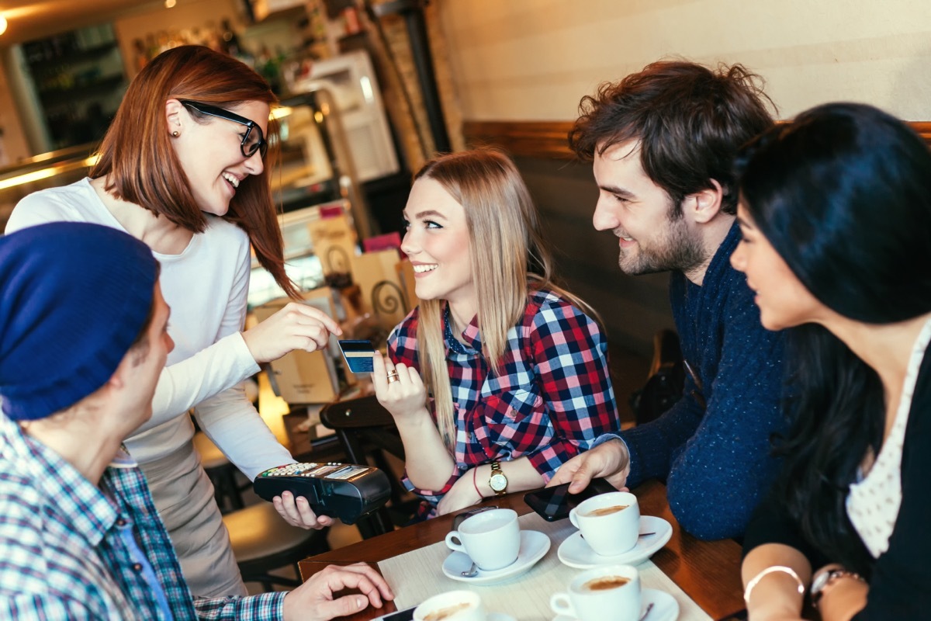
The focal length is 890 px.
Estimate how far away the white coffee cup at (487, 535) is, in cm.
131.4
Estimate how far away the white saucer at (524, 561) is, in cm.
135.6
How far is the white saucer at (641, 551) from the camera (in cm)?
130.8
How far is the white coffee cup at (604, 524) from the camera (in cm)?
127.9
